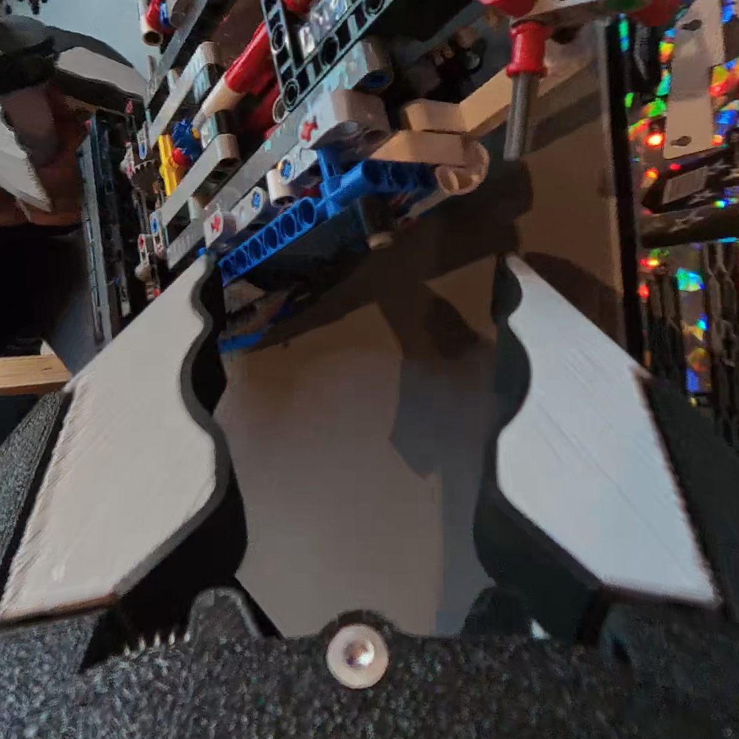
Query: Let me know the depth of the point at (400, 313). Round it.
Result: 0.20 meters
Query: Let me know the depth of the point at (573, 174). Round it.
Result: 0.15 meters
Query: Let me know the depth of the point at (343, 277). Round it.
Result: 0.21 meters
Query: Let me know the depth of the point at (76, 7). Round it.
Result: 0.39 meters
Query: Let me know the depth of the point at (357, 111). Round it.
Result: 0.10 meters
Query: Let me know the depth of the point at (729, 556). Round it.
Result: 0.07 meters
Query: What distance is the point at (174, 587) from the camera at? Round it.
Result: 0.07 meters
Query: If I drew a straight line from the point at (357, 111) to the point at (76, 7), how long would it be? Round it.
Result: 0.43 meters
